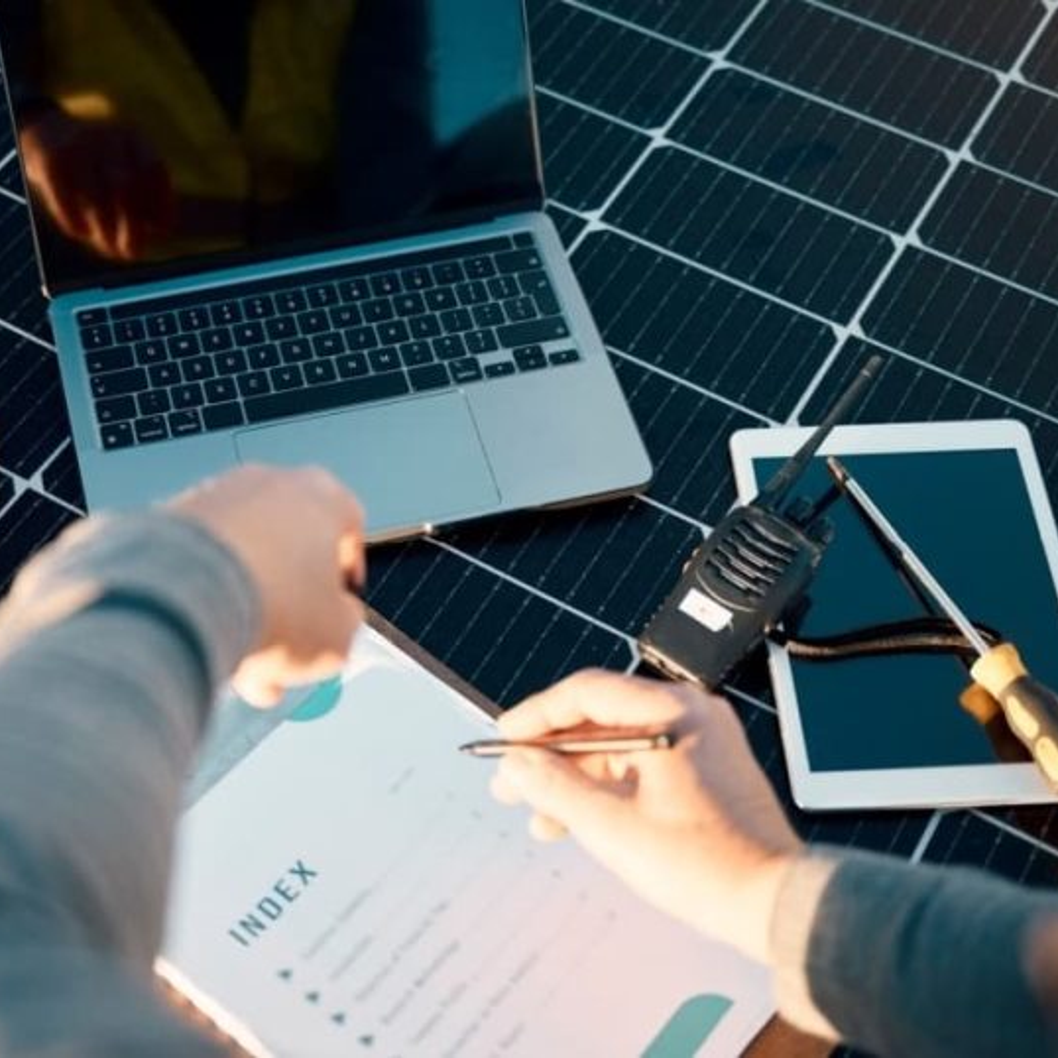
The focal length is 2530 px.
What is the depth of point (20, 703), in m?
0.895
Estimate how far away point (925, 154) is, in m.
1.489
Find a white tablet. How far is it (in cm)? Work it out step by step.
Location: (864, 585)
Edges: (919, 807), (931, 423)
Span in the image = sqrt((931 - 919)**2 + (807 - 423)**2) = 384 px
Real span ~ 19.4 cm
Depth = focal length * real span / span in the image = 2530 * 19.4 / 384 = 127.8 cm
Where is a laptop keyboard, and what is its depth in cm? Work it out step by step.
Location: (321, 341)
Edges: (87, 382), (555, 301)
Span in the image = sqrt((555 - 87)**2 + (382 - 301)**2) = 475 px
Real span ~ 25.1 cm
Depth = focal length * real span / span in the image = 2530 * 25.1 / 475 = 133.7 cm
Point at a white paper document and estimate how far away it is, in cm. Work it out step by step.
Location: (421, 897)
Edges: (187, 813), (760, 1025)
Span in the image = sqrt((760 - 187)**2 + (1025 - 813)**2) = 611 px
Real span ~ 28.4 cm
Depth = focal length * real span / span in the image = 2530 * 28.4 / 611 = 117.6 cm
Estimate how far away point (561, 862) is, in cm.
119.4
